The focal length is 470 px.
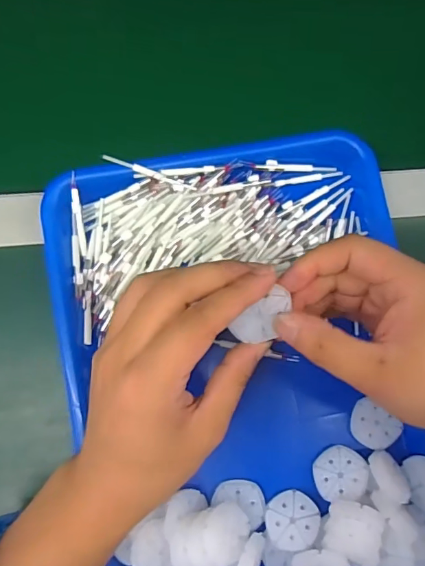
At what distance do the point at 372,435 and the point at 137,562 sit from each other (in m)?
0.18

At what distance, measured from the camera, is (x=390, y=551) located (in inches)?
11.57

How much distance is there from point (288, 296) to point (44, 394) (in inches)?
8.19

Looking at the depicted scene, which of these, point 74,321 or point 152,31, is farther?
point 152,31

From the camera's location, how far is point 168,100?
0.86 metres

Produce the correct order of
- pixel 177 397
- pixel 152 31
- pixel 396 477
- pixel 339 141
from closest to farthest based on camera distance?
pixel 177 397 < pixel 396 477 < pixel 339 141 < pixel 152 31

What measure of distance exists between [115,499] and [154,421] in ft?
0.17

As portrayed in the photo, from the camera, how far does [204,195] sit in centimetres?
34.5

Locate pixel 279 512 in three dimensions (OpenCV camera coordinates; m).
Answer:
(0.049, 0.163, 0.317)

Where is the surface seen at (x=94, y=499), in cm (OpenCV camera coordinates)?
(-6.2, 11.7, 24.9)

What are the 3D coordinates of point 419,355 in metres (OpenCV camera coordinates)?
(0.110, 0.039, 0.236)

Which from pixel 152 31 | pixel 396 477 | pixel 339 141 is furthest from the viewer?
pixel 152 31

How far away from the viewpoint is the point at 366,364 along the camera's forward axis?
23.8 centimetres

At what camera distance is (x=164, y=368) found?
0.753 ft

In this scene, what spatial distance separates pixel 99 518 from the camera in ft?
0.81

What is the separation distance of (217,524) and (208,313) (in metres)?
0.16

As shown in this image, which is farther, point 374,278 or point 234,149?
point 234,149

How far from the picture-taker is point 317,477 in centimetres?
32.7

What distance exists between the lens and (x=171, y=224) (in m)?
0.35

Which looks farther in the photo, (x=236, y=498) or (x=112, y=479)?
(x=236, y=498)

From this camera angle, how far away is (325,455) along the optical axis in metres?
0.33

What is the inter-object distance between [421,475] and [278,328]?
0.557 ft

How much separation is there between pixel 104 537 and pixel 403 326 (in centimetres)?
19.7
